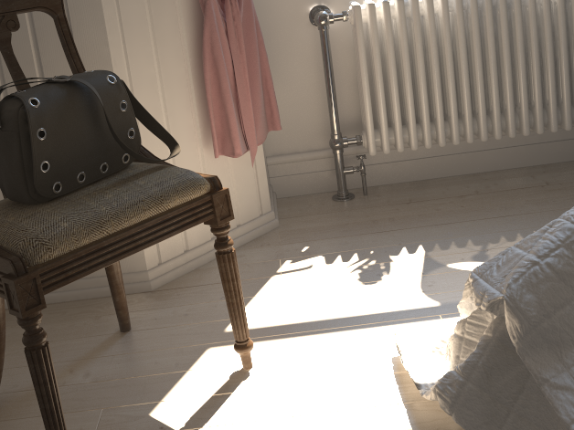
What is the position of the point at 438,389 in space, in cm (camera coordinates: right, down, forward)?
(25, 29, 143)

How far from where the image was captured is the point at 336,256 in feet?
7.90

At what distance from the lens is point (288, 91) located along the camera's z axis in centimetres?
282

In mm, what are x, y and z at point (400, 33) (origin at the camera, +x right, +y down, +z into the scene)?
(375, -595, 2610)

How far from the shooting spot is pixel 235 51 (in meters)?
2.36

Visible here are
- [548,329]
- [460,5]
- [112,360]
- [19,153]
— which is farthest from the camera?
[460,5]

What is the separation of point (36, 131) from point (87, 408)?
637 mm

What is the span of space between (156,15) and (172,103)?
0.26 m

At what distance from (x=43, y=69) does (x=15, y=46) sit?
0.32 ft

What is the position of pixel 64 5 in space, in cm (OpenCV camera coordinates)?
(-59, -55, 207)

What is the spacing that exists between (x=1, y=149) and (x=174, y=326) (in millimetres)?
748

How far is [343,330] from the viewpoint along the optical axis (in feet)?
6.55

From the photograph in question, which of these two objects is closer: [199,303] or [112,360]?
[112,360]

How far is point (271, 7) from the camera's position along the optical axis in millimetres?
2720

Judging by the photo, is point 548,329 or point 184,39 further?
point 184,39

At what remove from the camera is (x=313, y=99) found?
112 inches

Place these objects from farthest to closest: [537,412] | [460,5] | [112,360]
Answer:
[460,5], [112,360], [537,412]

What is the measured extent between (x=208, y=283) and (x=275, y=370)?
20.8 inches

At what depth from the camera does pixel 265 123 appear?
2557mm

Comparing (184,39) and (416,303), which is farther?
(184,39)

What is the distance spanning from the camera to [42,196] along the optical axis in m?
1.58

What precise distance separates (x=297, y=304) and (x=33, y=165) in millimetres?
861

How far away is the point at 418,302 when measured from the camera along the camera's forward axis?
2.08 m
